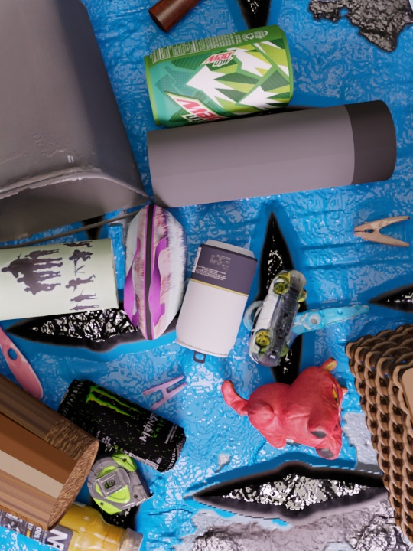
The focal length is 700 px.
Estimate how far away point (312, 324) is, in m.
0.754
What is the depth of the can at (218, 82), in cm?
73.1
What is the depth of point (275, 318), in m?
0.722
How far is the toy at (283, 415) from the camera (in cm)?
74.7
